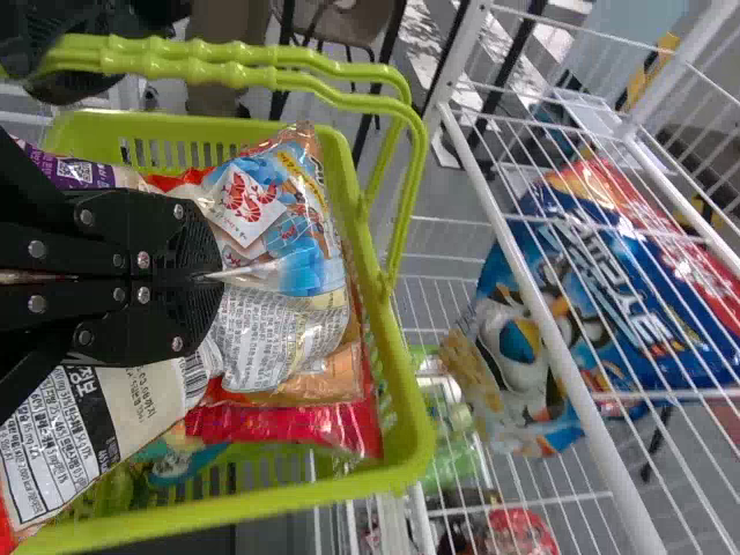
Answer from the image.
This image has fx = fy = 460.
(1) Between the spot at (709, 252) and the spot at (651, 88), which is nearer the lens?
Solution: The spot at (709, 252)
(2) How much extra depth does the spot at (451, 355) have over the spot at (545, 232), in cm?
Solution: Approx. 10 cm
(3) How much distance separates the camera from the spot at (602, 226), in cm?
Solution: Approx. 47 cm
